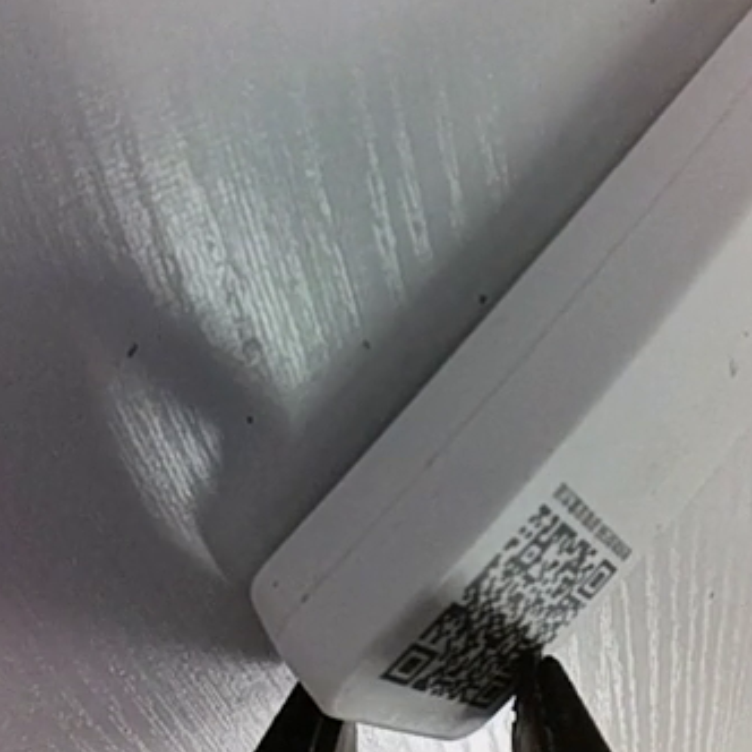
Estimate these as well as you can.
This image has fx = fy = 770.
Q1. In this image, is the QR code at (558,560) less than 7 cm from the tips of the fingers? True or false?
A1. True.

